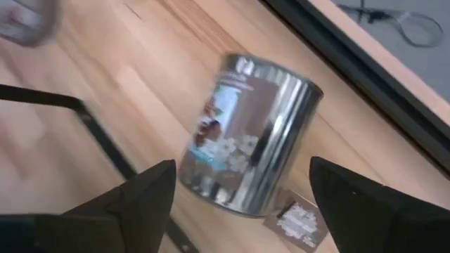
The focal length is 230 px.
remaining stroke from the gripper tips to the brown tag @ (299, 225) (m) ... 0.06
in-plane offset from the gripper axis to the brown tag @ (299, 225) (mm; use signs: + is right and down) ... [55, 92]
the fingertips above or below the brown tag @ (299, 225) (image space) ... above
